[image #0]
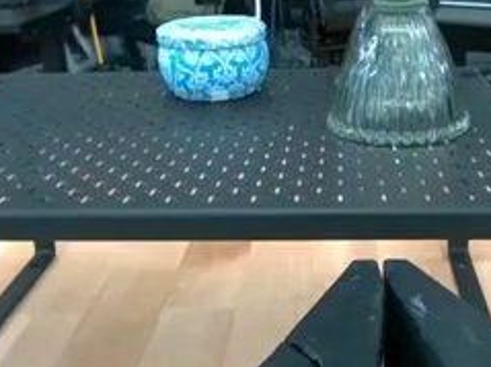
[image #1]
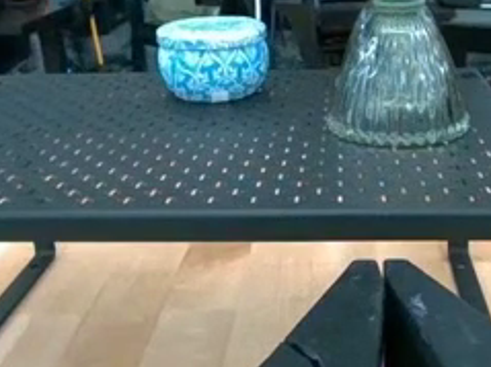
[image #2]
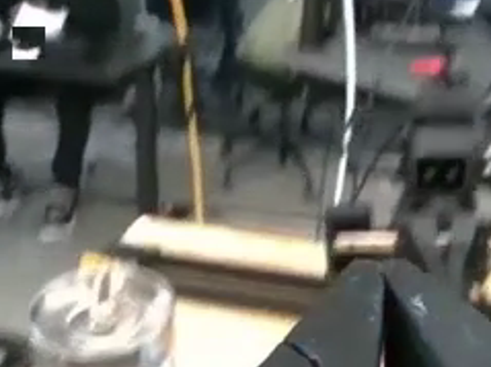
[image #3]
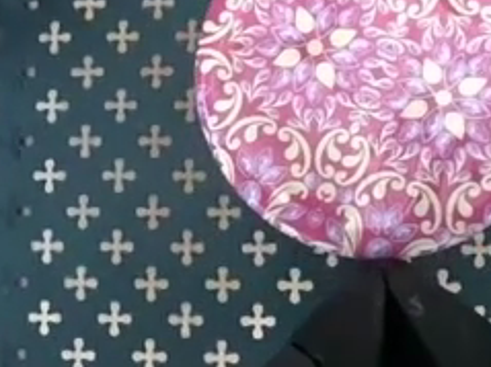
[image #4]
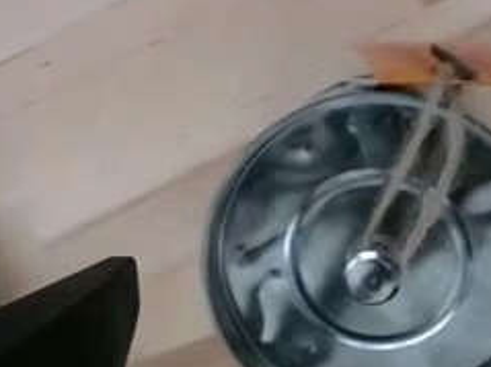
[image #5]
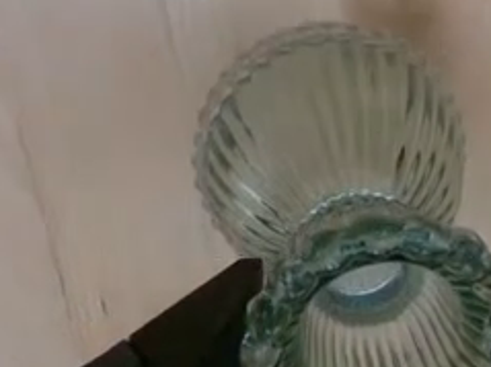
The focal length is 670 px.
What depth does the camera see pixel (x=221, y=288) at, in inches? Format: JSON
{"estimate_in": 3.7}
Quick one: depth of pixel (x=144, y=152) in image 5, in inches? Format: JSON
{"estimate_in": 7.5}
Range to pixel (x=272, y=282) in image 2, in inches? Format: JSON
{"estimate_in": 31.9}
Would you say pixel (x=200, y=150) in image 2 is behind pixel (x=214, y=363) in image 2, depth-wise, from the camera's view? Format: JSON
{"estimate": true}
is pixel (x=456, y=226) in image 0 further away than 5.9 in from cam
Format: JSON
{"estimate": true}
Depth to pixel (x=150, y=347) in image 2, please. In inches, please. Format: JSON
{"estimate_in": 13.7}
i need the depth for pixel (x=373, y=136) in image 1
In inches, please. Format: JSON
{"estimate_in": 12.0}
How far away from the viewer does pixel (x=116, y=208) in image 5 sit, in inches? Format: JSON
{"estimate_in": 7.8}
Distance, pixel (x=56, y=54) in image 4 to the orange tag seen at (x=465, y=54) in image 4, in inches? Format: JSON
{"estimate_in": 5.5}
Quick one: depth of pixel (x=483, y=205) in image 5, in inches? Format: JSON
{"estimate_in": 7.6}
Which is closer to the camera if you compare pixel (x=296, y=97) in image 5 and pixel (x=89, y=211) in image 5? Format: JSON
{"estimate": "pixel (x=296, y=97) in image 5"}
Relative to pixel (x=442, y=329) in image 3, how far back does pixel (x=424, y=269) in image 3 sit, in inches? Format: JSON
{"estimate_in": 2.6}
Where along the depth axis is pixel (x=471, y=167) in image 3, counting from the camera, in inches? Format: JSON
{"estimate_in": 4.2}
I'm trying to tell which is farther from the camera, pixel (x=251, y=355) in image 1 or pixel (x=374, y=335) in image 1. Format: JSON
{"estimate": "pixel (x=251, y=355) in image 1"}
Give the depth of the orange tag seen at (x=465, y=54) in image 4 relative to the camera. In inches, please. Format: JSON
{"estimate_in": 8.2}
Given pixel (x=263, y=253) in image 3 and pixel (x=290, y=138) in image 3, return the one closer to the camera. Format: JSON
{"estimate": "pixel (x=290, y=138) in image 3"}
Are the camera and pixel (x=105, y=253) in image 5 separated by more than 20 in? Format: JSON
{"estimate": false}
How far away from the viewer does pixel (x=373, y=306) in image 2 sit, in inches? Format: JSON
{"estimate_in": 3.3}
